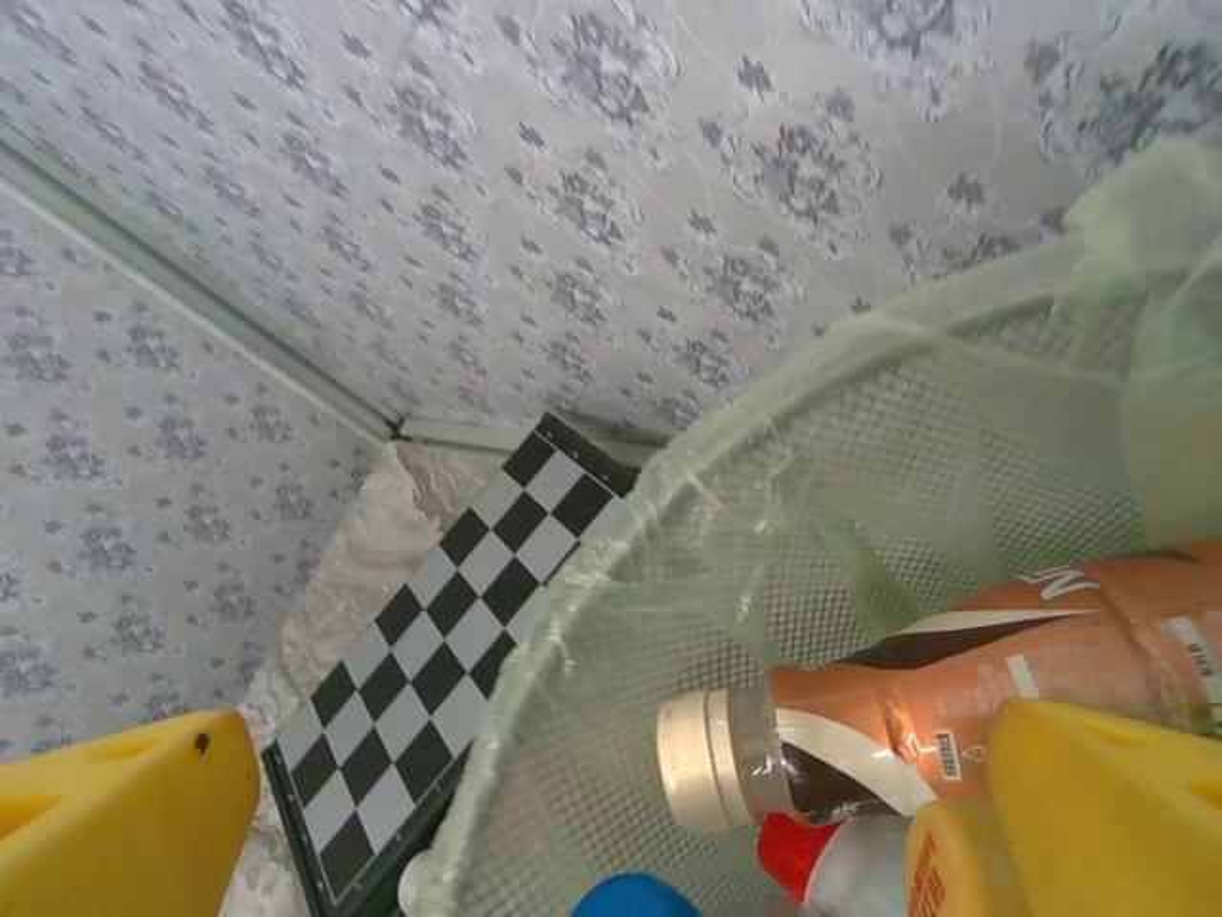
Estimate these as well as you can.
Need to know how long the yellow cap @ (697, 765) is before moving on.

3.1 centimetres

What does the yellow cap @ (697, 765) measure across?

1.7 centimetres

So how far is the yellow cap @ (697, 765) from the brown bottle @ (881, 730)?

4.1 centimetres

